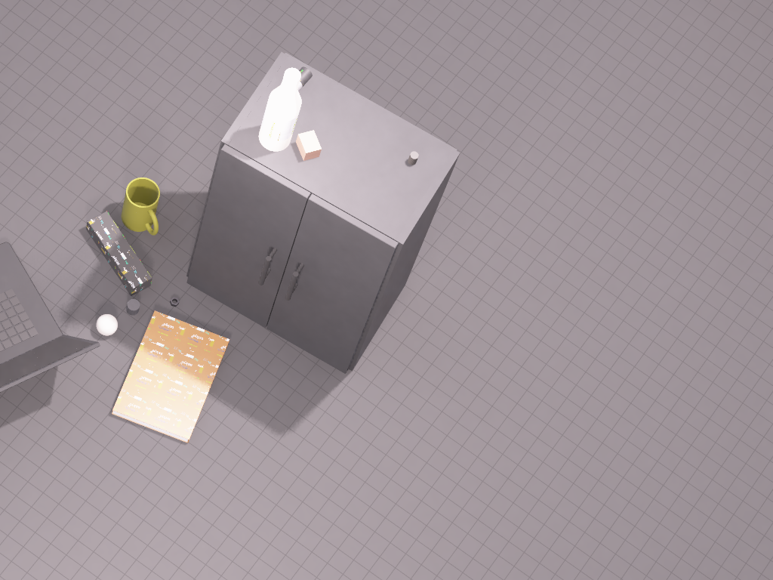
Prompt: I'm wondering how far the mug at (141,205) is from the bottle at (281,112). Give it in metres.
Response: 0.75 meters.

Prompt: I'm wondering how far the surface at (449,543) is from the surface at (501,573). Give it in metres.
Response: 0.12 meters.

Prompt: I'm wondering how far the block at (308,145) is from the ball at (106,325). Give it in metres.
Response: 0.66 meters.

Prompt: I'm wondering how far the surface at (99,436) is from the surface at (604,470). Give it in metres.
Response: 1.02 meters.

